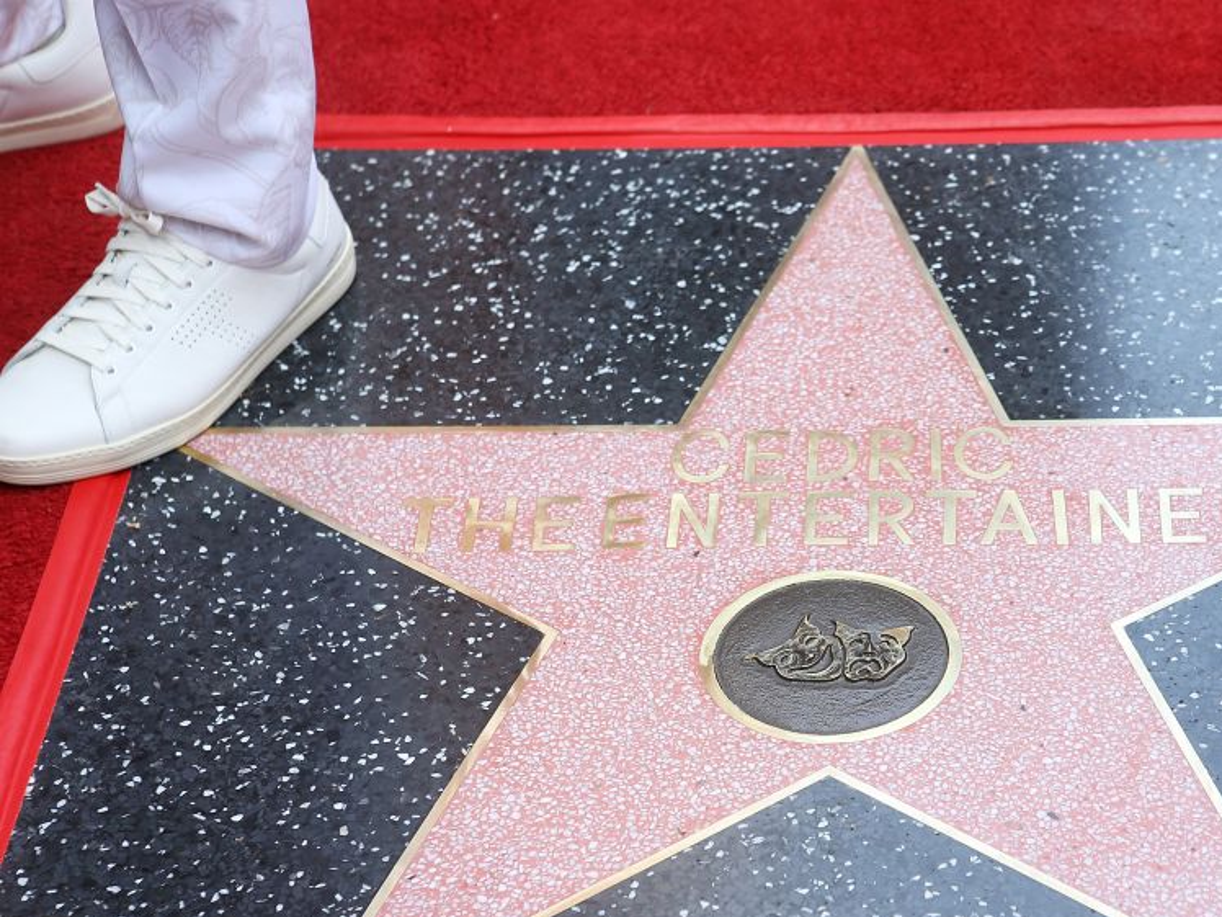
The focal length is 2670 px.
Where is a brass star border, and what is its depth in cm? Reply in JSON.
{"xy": [843, 778], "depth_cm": 159.2}
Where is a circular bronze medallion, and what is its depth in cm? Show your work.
Pixel: (829, 656)
Edges: (701, 662), (956, 651)
Size in pixels = √((956 − 701)² + (662 − 651)²) = 255 px
True size ≈ 15.7 cm
Depth = focal length × true size / size in pixels = 2670 × 15.7 / 255 = 164.4 cm
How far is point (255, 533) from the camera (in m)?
1.748
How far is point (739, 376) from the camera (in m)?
1.823
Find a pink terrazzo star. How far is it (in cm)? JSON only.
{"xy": [1007, 599], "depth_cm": 167.1}
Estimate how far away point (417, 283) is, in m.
1.914
